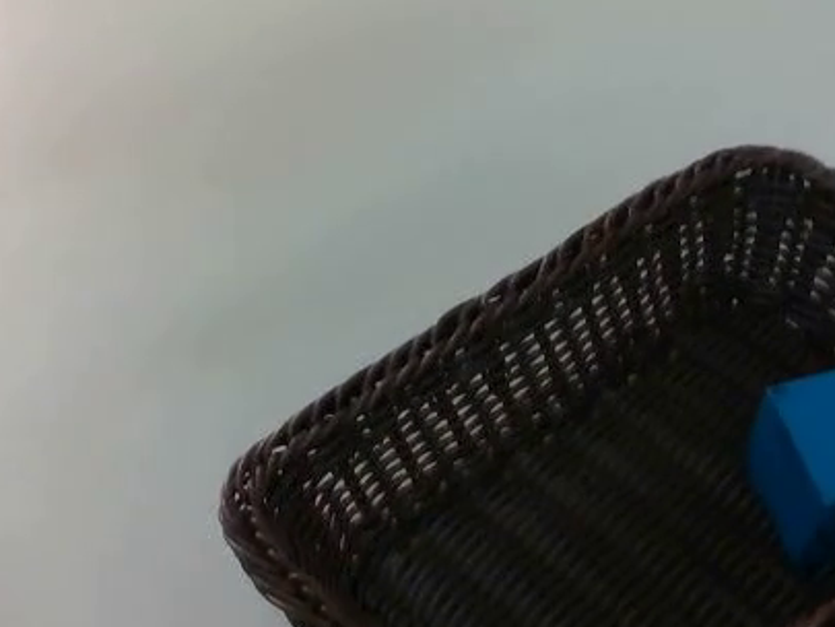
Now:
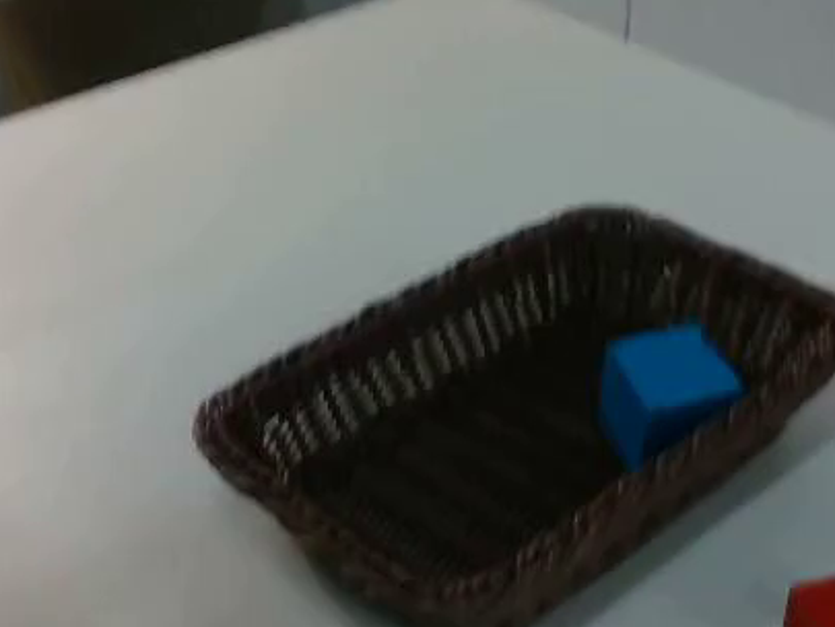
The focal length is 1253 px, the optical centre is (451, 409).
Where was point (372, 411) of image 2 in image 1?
[451, 446]
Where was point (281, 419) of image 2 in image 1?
[336, 475]
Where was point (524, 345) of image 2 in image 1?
[645, 339]
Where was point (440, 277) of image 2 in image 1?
[543, 263]
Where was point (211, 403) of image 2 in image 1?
[244, 466]
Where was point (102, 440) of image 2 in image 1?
[114, 458]
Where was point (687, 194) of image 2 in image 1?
out of view
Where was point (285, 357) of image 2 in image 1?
[340, 394]
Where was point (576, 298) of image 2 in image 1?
[715, 268]
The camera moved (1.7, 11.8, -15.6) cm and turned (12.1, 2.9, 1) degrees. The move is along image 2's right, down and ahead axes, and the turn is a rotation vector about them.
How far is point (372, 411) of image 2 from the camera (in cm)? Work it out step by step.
In image 1: (451, 446)
Lens distortion: small
Without the rotation = (451, 446) rotated by (-12.1, -2.9, -1) degrees = (389, 717)
Disparity in y = 717 - 411 = 306 px
Pixels from centre = 717 - 409 = 308 px
Depth = (focal length * move down - pixels from centre * move ahead) / disparity = (1253 * 11.8 - 308 * (-15.6)) / 306 = (14785.4 - (-4804.8)) / 306 = 19590.2 / 306 = 64.0 cm
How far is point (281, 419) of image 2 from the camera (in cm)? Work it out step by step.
In image 1: (336, 475)
Lens distortion: small
Without the rotation = (336, 475) rotated by (-12.1, -2.9, -1) degrees = (270, 751)
Disparity in y = 751 - 419 = 332 px
Pixels from centre = 751 - 409 = 342 px
Depth = (focal length * move down - pixels from centre * move ahead) / disparity = (1253 * 11.8 - 342 * (-15.6)) / 332 = (14785.4 - (-5335.2)) / 332 = 20120.6 / 332 = 60.6 cm
